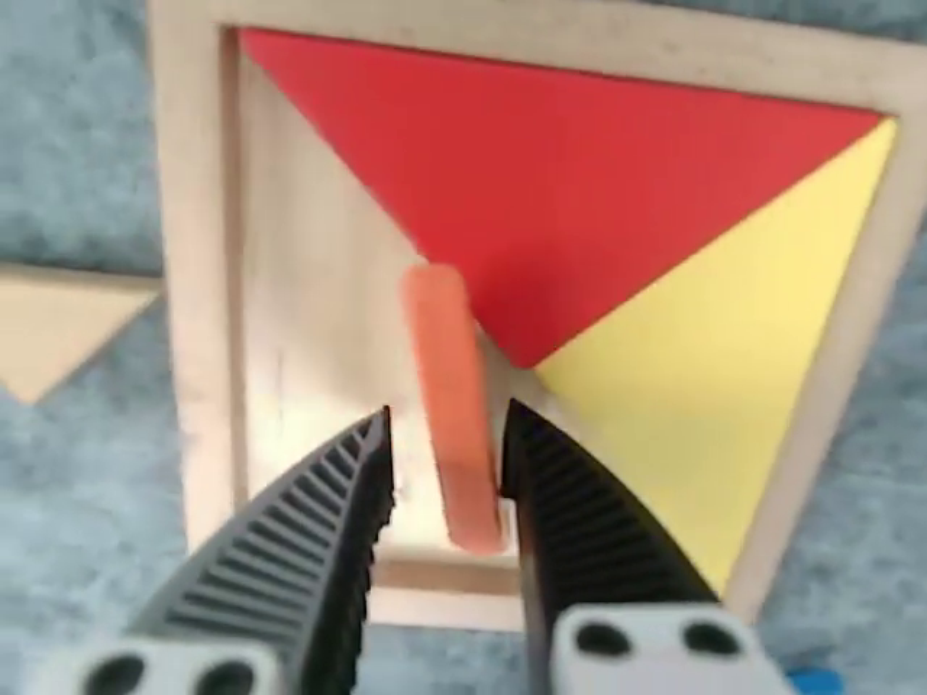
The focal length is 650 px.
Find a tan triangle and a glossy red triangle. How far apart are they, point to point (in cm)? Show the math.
Tan triangle: at (60, 314), depth ~ 11.6 cm
Glossy red triangle: at (565, 187), depth ~ 10.9 cm
Difference across the image ~ 9.0 cm
Depth difference = 11.6 - 10.9 = 0.7 cm
Distance = sqrt(difference across the image**2 + depth difference**2) = sqrt(9.0**2 + 0.7**2) = 9.0 cm
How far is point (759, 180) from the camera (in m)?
0.109
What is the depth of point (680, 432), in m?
0.132
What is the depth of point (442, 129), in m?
0.106
